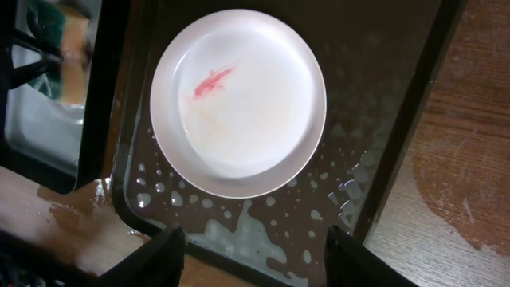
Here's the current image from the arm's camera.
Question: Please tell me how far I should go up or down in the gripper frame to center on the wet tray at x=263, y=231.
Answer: down by 13.9cm

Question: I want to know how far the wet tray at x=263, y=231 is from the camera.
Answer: 28.9cm

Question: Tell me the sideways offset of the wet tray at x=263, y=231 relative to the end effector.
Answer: right by 1.1cm

